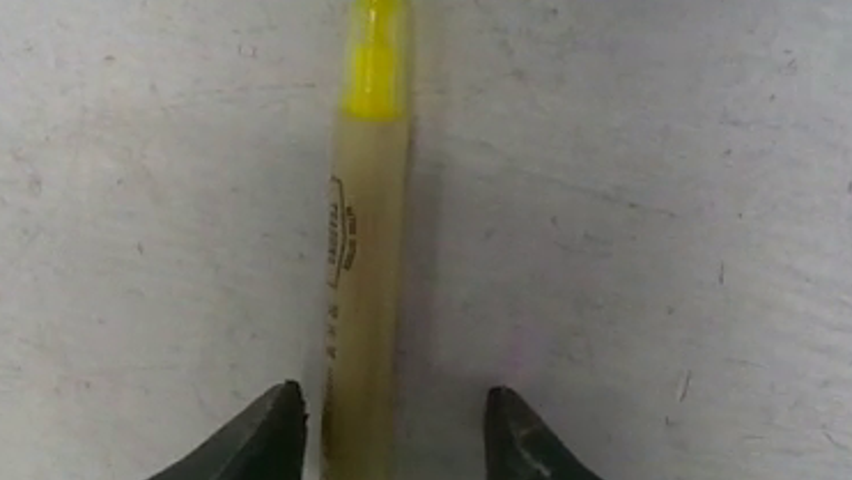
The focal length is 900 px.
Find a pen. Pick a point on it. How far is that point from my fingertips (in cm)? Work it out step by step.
Where the fingertips would meet: at (392, 410), depth ≈ 14.9 cm
Pen: at (370, 141), depth ≈ 13.3 cm
Forward = object depth - fingertip depth = 13.3 - 14.9 = -1.6 cm
Right of the fingertips ≈ -0.2 cm
Down from the fingertips ≈ -4.1 cm
Total distance = sqrt(forward^2 + right^2 + down^2) = sqrt((-1.6)^2 + (-0.2)^2 + (-4.1)^2) = 4.4 cm
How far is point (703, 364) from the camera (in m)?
0.138
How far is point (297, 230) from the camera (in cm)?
14.7
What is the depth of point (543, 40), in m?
0.127
